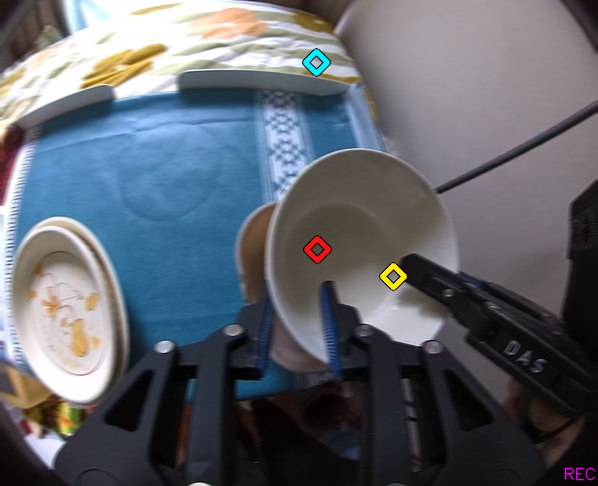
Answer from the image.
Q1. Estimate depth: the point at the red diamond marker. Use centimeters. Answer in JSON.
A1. {"result_cm": 14.8}

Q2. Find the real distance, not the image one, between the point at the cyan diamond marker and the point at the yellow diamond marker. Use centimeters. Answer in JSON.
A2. {"result_cm": 75.9}

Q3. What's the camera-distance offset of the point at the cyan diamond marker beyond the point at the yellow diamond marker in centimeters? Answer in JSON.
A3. {"result_cm": 46.9}

